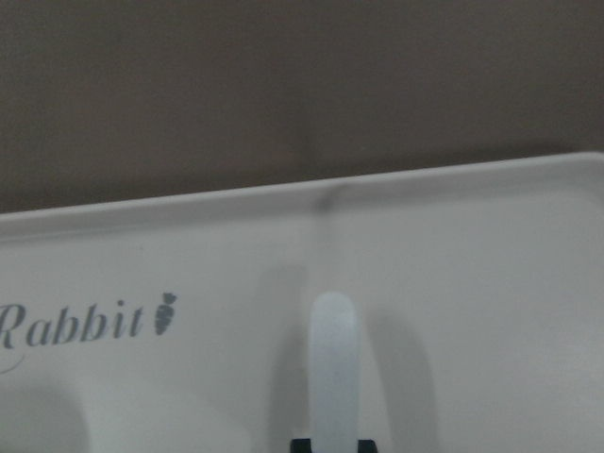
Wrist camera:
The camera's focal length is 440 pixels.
Can you tell how far the spot at (402, 131) is from the camera? (in metres)

Approx. 0.172 m.

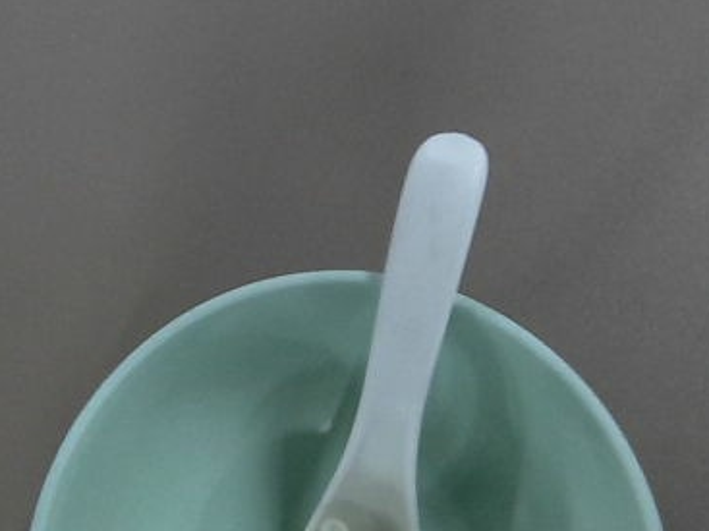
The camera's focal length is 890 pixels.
Can you tell how far the spot at (20, 325) is from the camera? (in metres)

Approx. 0.266 m.

